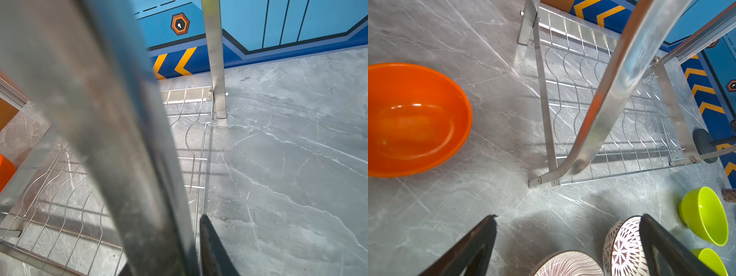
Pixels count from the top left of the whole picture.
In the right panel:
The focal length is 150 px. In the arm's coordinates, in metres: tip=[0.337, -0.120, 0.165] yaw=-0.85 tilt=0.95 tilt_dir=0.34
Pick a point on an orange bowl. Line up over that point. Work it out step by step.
Orange bowl: pixel (408, 119)
Spot straight below the gripper: (520, 212)
Gap right in the picture ~ -0.140 m
Gap up in the picture ~ 0.094 m
Picture right, in the arm's axes = (cos(yaw), sin(yaw)) = (cos(-0.85), sin(-0.85)) = (0.660, -0.751)
Picture up, in the arm's axes = (-sin(yaw), cos(yaw)) = (0.751, 0.660)
Move = gap right * picture right + gap up * picture up = -0.140 * (0.660, -0.751) + 0.094 * (0.751, 0.660) = (-0.022, 0.167) m
New position = tip + move = (0.337, -0.120) + (-0.022, 0.167) = (0.315, 0.047) m
Distance to move = sqrt((-0.022)**2 + 0.167**2) = 0.168 m
Lined up before the move (within 0.02 m)? 0.168 >= 0.02, so no
